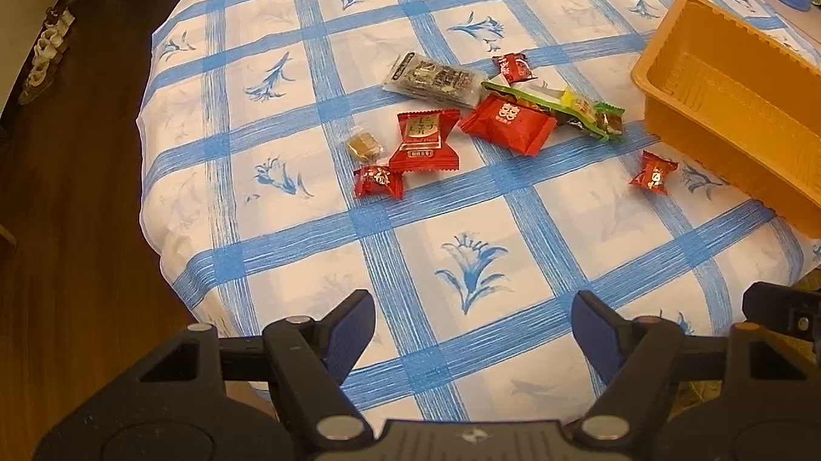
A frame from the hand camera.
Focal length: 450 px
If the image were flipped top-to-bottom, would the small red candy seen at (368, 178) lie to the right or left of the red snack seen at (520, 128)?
left
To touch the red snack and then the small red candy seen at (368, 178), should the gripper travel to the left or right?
left
